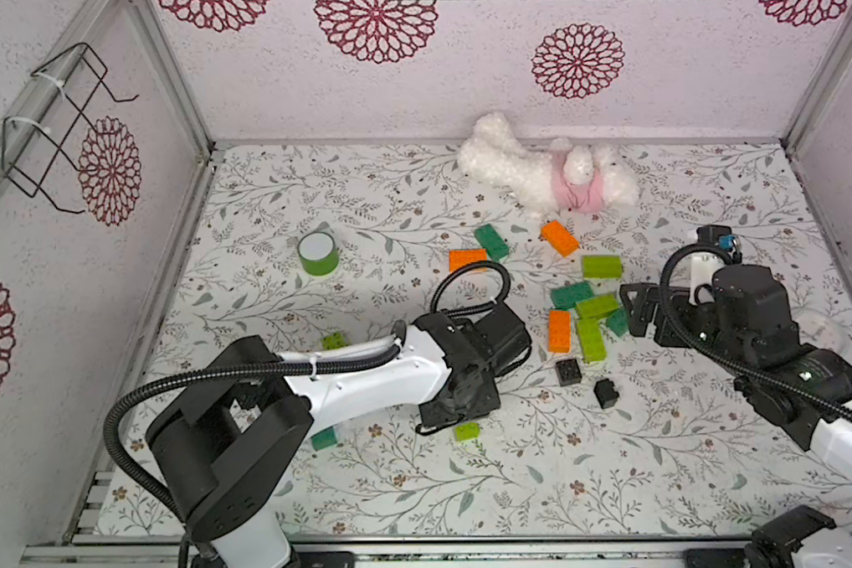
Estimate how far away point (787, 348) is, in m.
0.606
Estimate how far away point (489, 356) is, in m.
0.689
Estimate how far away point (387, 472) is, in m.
0.843
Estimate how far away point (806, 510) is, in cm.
69.3
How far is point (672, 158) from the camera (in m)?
1.215
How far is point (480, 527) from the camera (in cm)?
80.2
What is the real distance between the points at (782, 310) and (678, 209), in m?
0.558
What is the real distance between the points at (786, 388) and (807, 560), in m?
0.216
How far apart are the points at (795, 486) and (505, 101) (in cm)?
78.3
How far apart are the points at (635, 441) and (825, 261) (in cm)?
48.6
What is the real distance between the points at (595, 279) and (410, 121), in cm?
48.6
